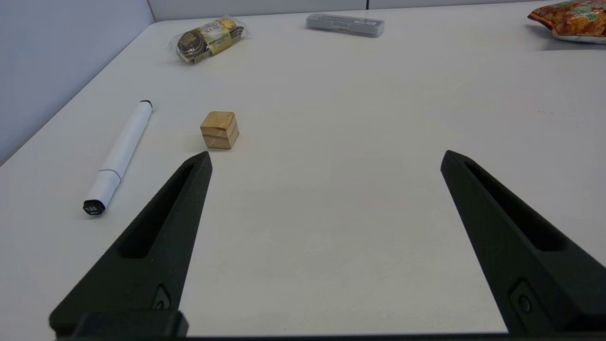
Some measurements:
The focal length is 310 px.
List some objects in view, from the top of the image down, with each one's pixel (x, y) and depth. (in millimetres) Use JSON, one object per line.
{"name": "clear plastic case", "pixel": [370, 27], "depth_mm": 458}
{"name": "wrapped snack bar", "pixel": [192, 46], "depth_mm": 419}
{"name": "wooden cube", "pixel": [219, 130], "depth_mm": 272}
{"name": "white marker", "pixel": [110, 175], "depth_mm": 251}

